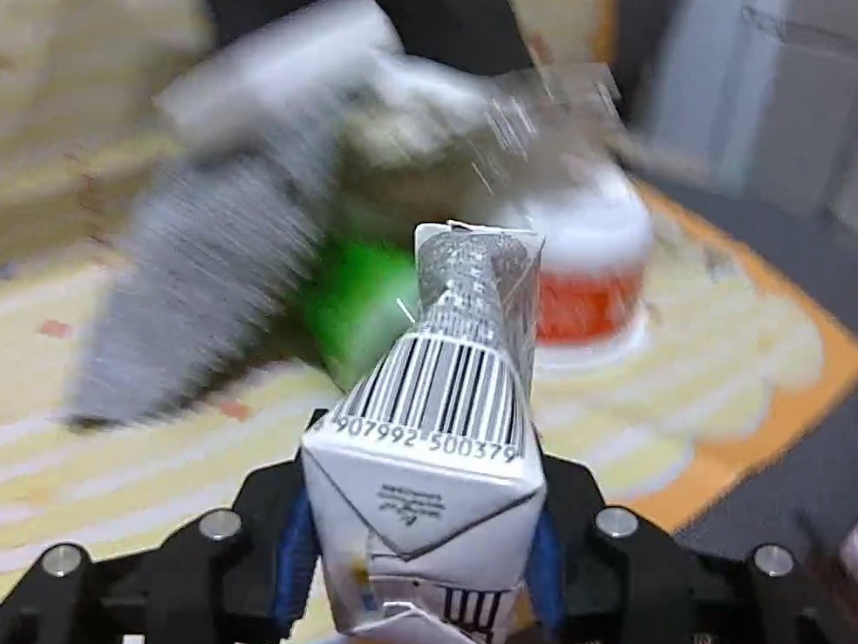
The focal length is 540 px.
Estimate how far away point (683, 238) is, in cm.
38.6
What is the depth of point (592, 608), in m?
0.063
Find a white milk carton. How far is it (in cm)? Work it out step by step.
Pixel: (426, 490)
Opposite edges: (304, 433), (540, 446)
Apparent size = sqrt((540 - 304)**2 + (446 - 433)**2) = 236 px
Actual size ~ 3.9 cm
Distance from the camera = focal length * actual size / apparent size = 540 * 3.9 / 236 = 8.9 cm
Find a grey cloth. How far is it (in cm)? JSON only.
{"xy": [191, 299], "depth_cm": 23.8}
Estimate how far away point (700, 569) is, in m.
0.069
